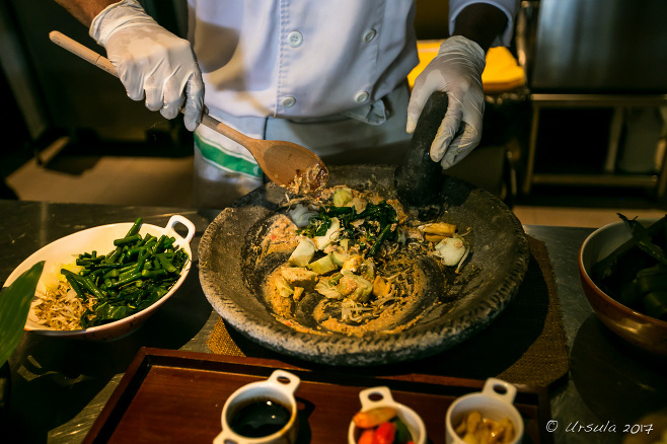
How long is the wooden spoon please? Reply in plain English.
It's 388mm long.
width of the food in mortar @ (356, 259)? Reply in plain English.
Around 238mm across.
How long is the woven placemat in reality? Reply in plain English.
I'd say 371mm.
